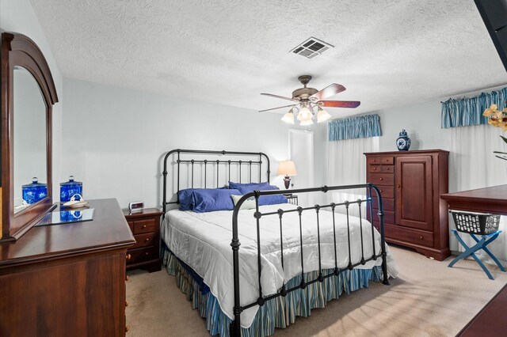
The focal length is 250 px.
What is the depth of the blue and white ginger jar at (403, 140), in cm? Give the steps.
Endpoints: (403, 129), (403, 151)
Real size: about 35.6 cm
Apparent size = 151 - 129 = 22 px
Distance = focal length * real size / apparent size = 250 * 35.6 / 22 = 404.5 cm
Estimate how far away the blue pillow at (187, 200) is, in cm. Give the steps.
Endpoints: (187, 188), (187, 210)
Real size: about 30.8 cm
Apparent size = 210 - 188 = 22 px
Distance = focal length * real size / apparent size = 250 * 30.8 / 22 = 350.0 cm
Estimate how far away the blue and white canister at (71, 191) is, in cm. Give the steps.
Endpoints: (70, 175), (70, 200)
Real size: about 22.8 cm
Apparent size = 200 - 175 = 25 px
Distance = focal length * real size / apparent size = 250 * 22.8 / 25 = 228.0 cm
